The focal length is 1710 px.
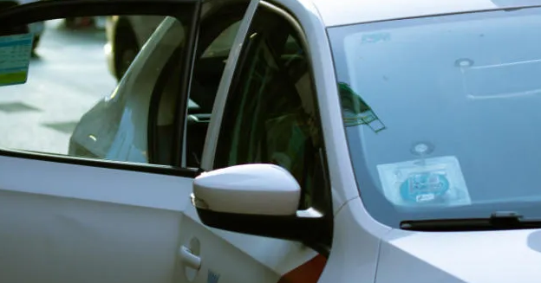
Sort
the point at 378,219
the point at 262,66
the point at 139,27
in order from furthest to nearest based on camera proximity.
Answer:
the point at 139,27, the point at 262,66, the point at 378,219

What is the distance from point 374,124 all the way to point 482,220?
37cm

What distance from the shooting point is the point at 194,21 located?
166 inches

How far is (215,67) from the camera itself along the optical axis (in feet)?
15.4

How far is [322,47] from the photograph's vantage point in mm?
3722

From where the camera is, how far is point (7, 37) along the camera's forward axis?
4.56 metres

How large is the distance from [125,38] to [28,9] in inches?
227

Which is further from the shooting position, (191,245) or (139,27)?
(139,27)

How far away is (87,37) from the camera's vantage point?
17801 millimetres

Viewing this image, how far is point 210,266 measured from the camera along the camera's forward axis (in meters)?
3.67

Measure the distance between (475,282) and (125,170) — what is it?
1.20 meters

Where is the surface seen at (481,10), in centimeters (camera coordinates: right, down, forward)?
(47, -29, 383)

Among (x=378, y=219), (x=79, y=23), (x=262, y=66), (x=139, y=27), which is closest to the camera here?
(x=378, y=219)

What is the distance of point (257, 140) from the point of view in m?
3.98

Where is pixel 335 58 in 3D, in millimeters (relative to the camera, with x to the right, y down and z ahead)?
(140, -180, 3704)

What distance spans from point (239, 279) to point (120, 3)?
108 centimetres

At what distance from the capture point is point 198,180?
342 centimetres

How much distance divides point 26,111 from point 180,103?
827 cm

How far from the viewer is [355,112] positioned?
11.8 ft

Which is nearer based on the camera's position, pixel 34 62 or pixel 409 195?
pixel 409 195

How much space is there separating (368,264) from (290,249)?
276 mm

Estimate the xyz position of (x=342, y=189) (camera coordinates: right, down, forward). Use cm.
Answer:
(14, 9, 337)

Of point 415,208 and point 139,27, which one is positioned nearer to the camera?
point 415,208
